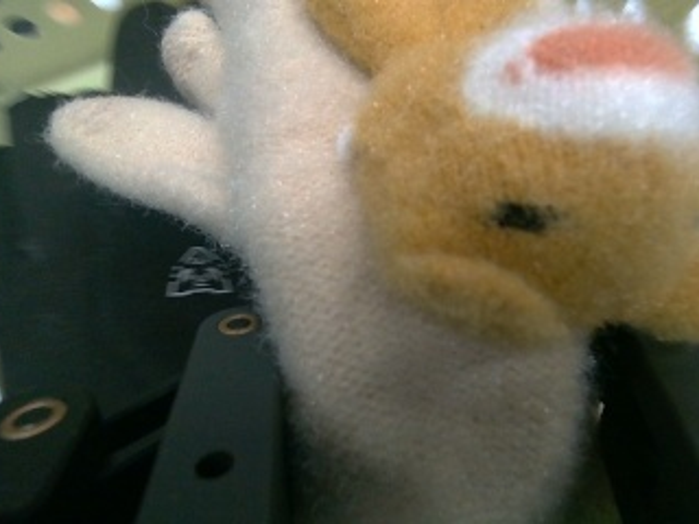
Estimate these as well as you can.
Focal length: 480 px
- Estimate the real-world distance between the spot at pixel (x=1, y=245) and the plush toy located at (x=446, y=271).
- 14.0 centimetres
- what depth is the plush toy located at (x=446, y=271) at
- 6.0 centimetres
- the spot at pixel (x=1, y=245) or the spot at pixel (x=254, y=394) nearer to camera
- the spot at pixel (x=254, y=394)
- Tell me the distance from the viewpoint to the spot at pixel (x=31, y=68).
- 19.3 centimetres
